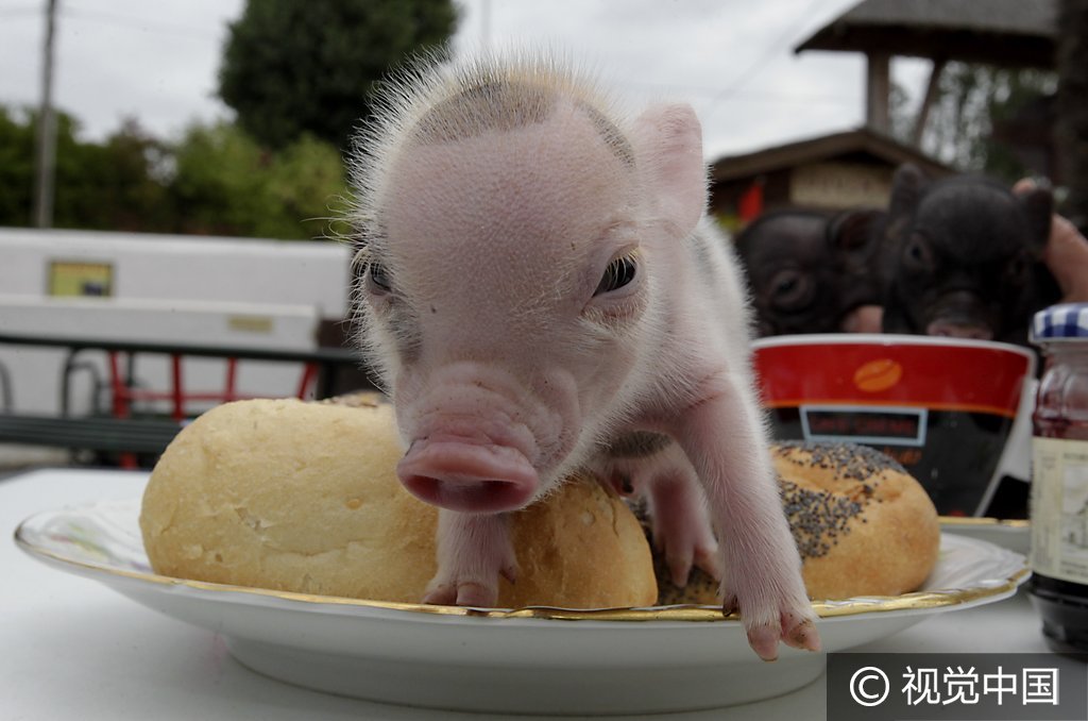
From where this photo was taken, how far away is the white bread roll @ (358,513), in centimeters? Its depth is about 34.7 cm.
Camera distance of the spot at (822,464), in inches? Looks like 16.6 in.
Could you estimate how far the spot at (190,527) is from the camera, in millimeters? 349 mm.
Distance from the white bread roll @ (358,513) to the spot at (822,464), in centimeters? Straight line: 13.9 cm.
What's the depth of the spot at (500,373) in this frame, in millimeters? It's about 291 mm away.
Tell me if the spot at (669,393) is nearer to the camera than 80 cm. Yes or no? yes
